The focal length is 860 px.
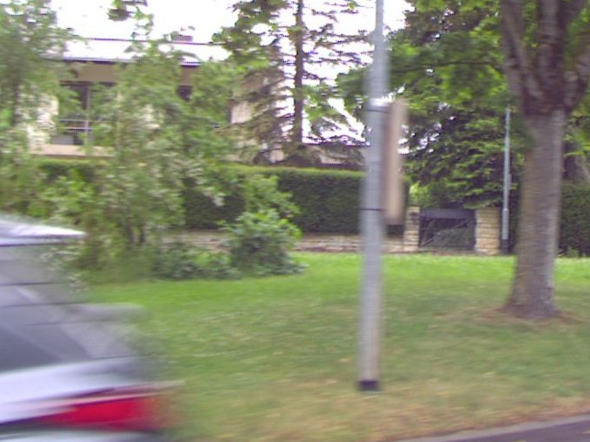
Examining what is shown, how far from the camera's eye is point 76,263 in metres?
1.88

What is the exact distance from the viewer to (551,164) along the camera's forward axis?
9.07 meters

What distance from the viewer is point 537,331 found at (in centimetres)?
813

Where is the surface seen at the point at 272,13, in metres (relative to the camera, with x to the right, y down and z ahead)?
(-0.28, -2.56, 11.10)

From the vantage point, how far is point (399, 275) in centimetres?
1207

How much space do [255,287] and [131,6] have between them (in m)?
8.21

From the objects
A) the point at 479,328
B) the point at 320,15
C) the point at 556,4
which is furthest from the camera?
the point at 320,15

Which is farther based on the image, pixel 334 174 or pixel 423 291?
pixel 334 174

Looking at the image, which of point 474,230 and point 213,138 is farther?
point 474,230

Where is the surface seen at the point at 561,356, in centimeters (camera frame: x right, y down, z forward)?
(224, 109, 706)

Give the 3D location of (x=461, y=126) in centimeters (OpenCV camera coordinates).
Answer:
(437, -237, 2210)

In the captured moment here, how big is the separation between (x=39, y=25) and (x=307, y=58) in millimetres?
12568

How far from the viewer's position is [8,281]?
2.72 metres

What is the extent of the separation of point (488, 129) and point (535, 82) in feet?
44.3

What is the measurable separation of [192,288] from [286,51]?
2500 cm

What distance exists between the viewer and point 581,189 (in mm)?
21322

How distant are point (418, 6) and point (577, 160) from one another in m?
13.8

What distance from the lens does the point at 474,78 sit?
12393mm

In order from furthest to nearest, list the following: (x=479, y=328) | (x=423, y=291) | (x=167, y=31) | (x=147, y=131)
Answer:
(x=167, y=31) → (x=147, y=131) → (x=423, y=291) → (x=479, y=328)

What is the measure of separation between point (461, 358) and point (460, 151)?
50.8 feet

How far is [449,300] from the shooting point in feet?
31.3

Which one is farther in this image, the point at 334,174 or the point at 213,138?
the point at 334,174

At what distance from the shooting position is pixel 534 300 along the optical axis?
356 inches
